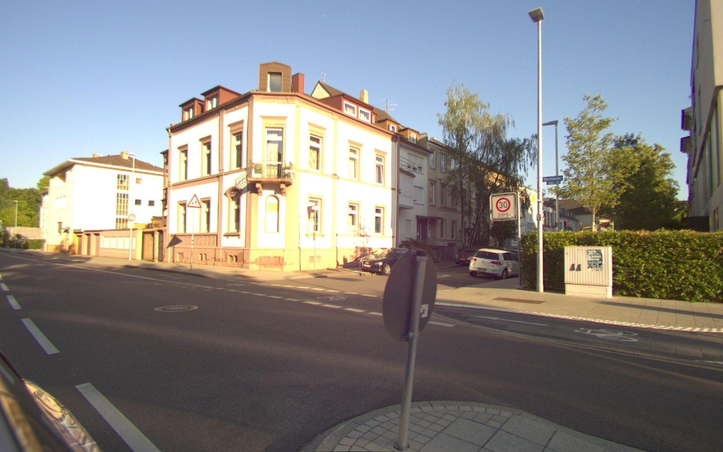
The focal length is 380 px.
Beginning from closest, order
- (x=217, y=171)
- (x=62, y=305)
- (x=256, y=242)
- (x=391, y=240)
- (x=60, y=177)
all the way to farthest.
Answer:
(x=62, y=305), (x=256, y=242), (x=217, y=171), (x=391, y=240), (x=60, y=177)

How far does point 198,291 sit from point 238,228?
10234 millimetres

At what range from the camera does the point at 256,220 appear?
20283 millimetres

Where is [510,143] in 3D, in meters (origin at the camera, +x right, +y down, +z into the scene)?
(15.09, -7.66, 36.58)

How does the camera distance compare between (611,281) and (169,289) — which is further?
(169,289)

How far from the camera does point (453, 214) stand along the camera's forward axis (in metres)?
42.5

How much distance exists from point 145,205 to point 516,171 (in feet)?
148

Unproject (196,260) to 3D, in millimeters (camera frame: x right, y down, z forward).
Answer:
(-10219, 2235, 24038)

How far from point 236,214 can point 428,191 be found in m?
21.6

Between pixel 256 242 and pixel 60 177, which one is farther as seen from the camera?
pixel 60 177

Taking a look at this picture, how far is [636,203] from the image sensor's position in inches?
770

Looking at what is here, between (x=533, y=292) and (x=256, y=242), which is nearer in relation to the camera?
(x=533, y=292)

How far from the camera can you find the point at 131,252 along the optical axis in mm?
31205

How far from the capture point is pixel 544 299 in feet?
34.4

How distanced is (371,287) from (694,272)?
9164mm

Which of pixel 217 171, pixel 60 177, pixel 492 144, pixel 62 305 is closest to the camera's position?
pixel 62 305

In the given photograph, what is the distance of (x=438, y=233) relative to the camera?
39.6m

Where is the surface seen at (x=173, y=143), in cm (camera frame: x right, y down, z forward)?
(-1321, -572, 2714)

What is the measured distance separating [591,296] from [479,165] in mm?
28468

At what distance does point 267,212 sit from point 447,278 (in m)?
10.1

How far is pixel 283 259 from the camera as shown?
20.3 metres

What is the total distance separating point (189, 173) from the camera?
83.0 ft

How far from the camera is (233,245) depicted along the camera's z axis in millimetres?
21373
